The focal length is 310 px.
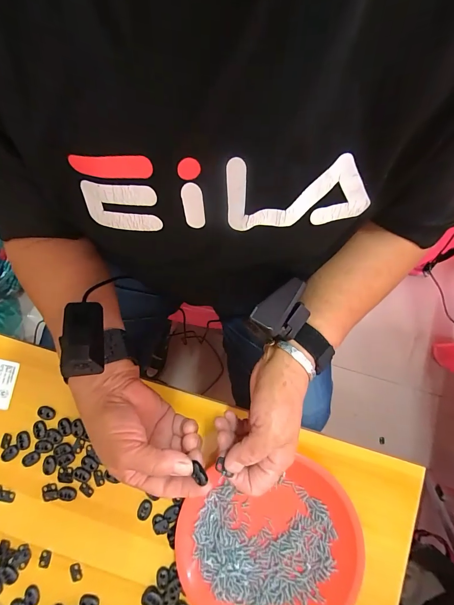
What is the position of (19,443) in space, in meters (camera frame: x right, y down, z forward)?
(-0.253, 0.172, 0.373)

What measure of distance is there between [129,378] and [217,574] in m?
0.240

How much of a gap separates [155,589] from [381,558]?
0.833 feet

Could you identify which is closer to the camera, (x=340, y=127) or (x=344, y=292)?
(x=340, y=127)

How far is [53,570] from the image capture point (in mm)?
353

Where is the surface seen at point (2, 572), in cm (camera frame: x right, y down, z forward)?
(-25.8, 31.0, 35.1)

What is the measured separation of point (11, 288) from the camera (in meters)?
0.847

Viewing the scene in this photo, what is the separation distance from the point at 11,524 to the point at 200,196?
439mm

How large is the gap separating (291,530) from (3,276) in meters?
0.869

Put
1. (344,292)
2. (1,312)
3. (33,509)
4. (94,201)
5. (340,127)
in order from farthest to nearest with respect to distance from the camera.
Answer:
1. (1,312)
2. (33,509)
3. (344,292)
4. (94,201)
5. (340,127)

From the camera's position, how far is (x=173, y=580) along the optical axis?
33.9 centimetres

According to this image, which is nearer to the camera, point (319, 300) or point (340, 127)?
point (340, 127)

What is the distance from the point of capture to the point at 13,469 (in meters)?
0.370

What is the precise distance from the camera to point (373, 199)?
9.18 inches

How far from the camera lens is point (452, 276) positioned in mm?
886

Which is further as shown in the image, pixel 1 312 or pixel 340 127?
pixel 1 312

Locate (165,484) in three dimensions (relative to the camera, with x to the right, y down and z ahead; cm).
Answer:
(-5.5, 16.2, 27.3)

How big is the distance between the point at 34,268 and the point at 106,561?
34.5cm

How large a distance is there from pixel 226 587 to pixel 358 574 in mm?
141

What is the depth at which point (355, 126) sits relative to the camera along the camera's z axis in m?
0.187

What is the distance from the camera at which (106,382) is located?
282mm

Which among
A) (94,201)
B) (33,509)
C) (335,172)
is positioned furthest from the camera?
(33,509)

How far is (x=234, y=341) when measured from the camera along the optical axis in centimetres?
49.7
